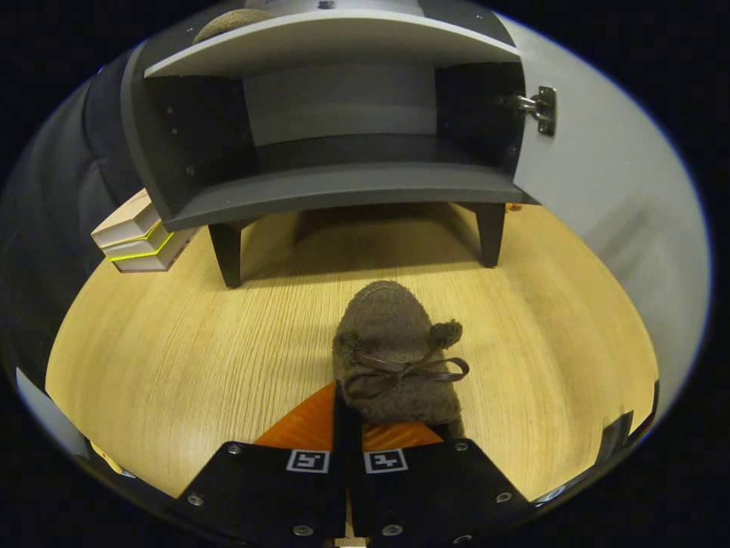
(1) Please verify whether the lens is less than 75 centimetres from pixel (x=427, y=135).
Solution: yes
(2) Let me know the depth of pixel (x=544, y=328). Report lengths in cm. Digits only.
Solution: 20.8
(3) Quick check: how far is pixel (x=544, y=328) from pixel (x=427, y=135) (cm)? Digits only.
Solution: 36.9
(4) Quick one: pixel (x=379, y=409) or pixel (x=269, y=421), which is farther out from the camera?
Solution: pixel (x=269, y=421)
(5) Which is closest to the camera between pixel (x=263, y=184) and pixel (x=226, y=148)?
Solution: pixel (x=263, y=184)
